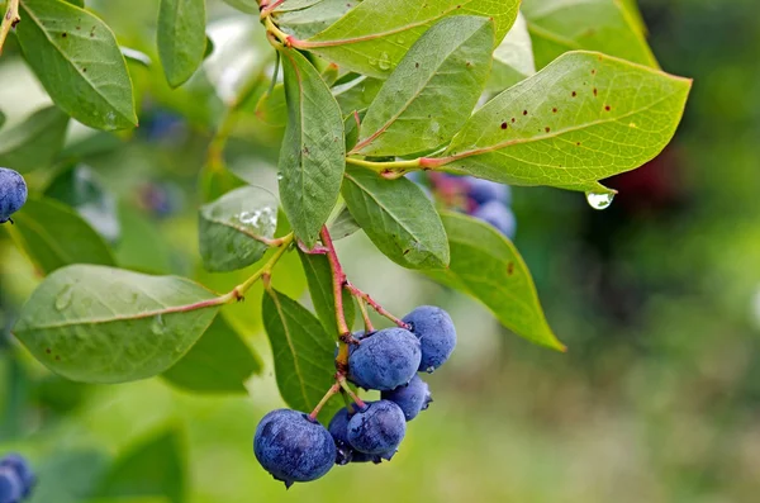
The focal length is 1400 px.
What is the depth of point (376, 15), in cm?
25.1
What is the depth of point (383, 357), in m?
0.250
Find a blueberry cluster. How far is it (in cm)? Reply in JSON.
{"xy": [362, 420], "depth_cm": 25.5}
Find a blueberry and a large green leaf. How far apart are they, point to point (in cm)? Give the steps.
Blueberry: at (293, 446), depth ≈ 25.3 cm
Large green leaf: at (573, 123), depth ≈ 24.5 cm
Gap in the image plane ≈ 7.6 cm
Depth gap = 25.3 - 24.5 = 0.8 cm
Total distance = √(gap in the image plane² + depth gap²) = √(7.6² + 0.8²) = 7.6 cm
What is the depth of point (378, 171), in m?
0.256
